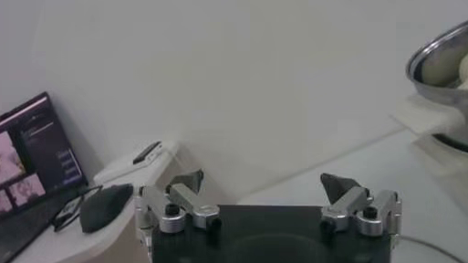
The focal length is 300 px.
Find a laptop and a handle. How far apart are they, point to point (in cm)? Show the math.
Laptop: at (22, 176), depth ≈ 75.1 cm
Handle: at (429, 118), depth ≈ 31.3 cm
Difference across the image ≈ 78.4 cm
Depth difference = 75.1 - 31.3 = 43.8 cm
Total distance = √(difference across the image² + depth difference²) = √(78.4² + 43.8²) = 89.8 cm
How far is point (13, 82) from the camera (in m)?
0.728
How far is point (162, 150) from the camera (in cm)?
68.8
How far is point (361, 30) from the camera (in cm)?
62.3
